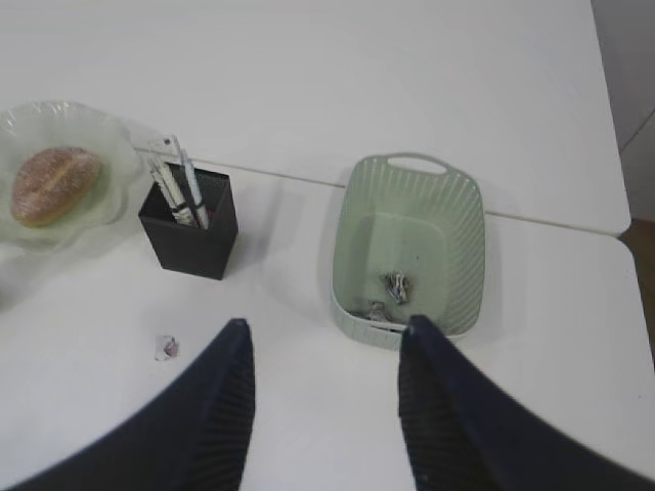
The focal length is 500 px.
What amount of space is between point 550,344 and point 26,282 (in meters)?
0.59

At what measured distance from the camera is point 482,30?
0.85 meters

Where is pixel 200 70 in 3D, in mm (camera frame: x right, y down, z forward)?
(-196, -236, 766)

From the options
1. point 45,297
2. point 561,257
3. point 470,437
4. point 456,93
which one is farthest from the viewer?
point 456,93

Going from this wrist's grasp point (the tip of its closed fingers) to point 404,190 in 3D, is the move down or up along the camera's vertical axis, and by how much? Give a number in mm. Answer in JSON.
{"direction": "up", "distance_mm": 68}

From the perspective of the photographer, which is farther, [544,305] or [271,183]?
[271,183]

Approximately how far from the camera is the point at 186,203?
20.88 inches

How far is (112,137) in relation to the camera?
2.085 ft

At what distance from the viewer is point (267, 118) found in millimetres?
725

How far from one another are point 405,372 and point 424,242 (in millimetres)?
524

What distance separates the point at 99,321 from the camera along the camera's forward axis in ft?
1.80

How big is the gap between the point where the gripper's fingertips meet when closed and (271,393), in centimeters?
42.8

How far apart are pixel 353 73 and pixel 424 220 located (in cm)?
28.3

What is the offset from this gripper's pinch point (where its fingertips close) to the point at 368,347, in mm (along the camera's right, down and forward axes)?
(45, 108, 430)

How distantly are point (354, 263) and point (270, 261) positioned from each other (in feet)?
0.33

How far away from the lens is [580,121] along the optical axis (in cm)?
75.2

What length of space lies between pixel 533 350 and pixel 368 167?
275mm

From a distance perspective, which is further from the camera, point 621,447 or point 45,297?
point 45,297

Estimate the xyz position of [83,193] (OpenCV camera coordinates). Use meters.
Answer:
(-0.296, -0.038, 0.609)

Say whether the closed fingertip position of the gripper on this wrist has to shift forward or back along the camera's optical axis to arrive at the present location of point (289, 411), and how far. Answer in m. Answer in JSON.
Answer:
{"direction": "forward", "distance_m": 0.389}

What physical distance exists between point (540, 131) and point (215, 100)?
0.48 m

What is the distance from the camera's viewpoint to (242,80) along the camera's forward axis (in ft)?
2.50

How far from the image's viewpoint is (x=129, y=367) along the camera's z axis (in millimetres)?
524

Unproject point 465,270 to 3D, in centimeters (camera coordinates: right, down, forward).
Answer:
(15.2, 5.0, 56.2)

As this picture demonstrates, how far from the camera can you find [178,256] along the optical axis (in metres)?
0.55

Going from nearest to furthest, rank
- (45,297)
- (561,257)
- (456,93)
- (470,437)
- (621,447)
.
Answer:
(470,437), (621,447), (45,297), (561,257), (456,93)

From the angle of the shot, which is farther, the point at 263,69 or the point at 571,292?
the point at 263,69
